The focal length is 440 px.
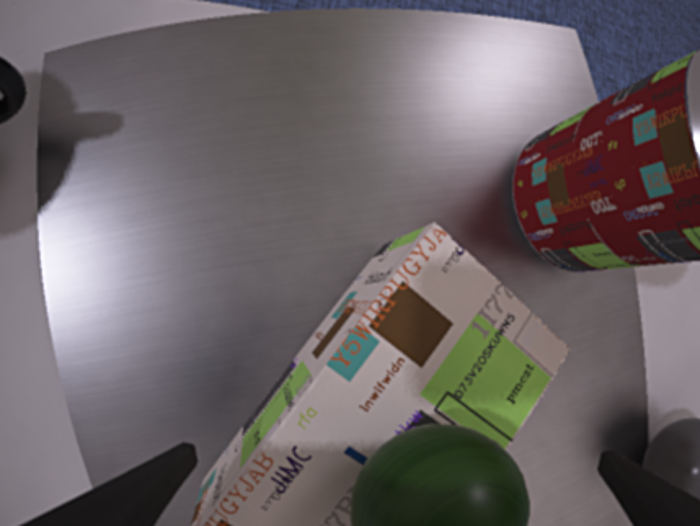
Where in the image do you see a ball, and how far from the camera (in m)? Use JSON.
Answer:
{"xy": [439, 510], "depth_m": 0.078}

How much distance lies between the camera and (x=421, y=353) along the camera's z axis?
122 millimetres

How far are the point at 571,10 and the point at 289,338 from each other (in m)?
1.386

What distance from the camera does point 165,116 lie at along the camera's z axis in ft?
0.554

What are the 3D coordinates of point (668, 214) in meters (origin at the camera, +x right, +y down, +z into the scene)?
(0.100, -0.016, 0.113)

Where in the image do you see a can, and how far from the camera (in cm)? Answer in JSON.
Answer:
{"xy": [660, 173], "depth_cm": 10.9}

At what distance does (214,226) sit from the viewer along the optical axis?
0.170 metres

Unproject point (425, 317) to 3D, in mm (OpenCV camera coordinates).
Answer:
(21, 16, 123)

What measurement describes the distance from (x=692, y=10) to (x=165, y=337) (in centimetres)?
217.1

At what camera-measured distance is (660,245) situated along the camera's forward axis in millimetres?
126

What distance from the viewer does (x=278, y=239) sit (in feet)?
0.573

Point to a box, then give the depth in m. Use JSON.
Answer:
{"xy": [356, 401], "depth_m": 0.118}

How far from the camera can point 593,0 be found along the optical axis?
1.098 meters

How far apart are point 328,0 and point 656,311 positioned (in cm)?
97.6

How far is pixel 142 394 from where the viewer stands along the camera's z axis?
0.520 ft

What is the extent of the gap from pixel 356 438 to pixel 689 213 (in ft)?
0.396

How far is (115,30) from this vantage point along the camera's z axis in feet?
0.553
